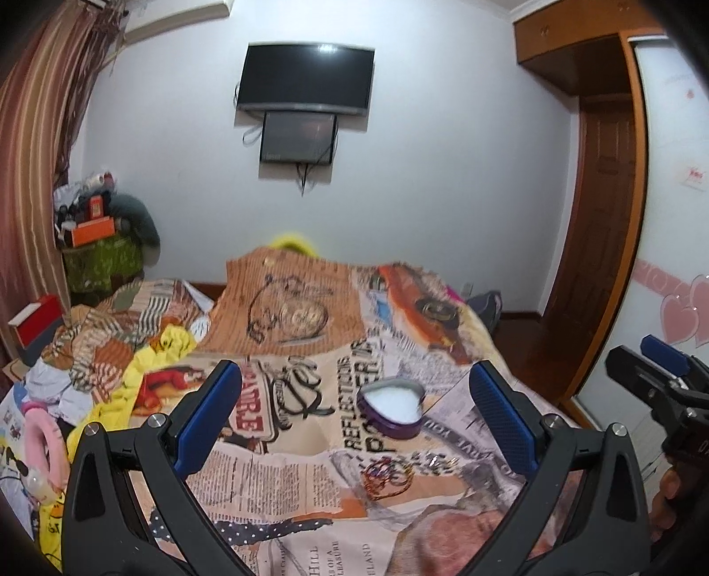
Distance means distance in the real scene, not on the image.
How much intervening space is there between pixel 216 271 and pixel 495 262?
6.333ft

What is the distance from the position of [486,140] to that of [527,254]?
0.944m

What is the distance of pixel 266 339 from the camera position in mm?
635

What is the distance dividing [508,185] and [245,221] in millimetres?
1752

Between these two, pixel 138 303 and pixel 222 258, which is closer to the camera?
pixel 138 303

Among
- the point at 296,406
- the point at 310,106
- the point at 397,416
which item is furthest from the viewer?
the point at 310,106

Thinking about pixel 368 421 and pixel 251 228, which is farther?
pixel 251 228

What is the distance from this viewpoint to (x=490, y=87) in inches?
51.53

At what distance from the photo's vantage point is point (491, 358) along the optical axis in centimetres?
68.9

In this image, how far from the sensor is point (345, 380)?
41.8cm

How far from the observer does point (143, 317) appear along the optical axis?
790 millimetres

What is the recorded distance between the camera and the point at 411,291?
0.918m

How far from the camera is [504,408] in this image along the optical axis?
7.4 cm

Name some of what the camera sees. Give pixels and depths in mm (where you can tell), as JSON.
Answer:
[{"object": "pink ring toy", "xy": [40, 448]}, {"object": "purple heart-shaped tin", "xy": [392, 410], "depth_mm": 352}, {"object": "red box", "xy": [38, 321]}, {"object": "wooden door", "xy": [607, 222]}, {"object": "wall television", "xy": [306, 80], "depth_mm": 1152}, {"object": "printed bedspread", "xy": [293, 328], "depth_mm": 680}]

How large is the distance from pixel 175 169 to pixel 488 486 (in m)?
1.875

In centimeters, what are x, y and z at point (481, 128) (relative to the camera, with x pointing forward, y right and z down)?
(142.6, 82.5, -102.4)

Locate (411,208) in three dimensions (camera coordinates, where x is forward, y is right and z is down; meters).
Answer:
(1.589, 0.340, -0.469)

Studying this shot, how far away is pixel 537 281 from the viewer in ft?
6.403
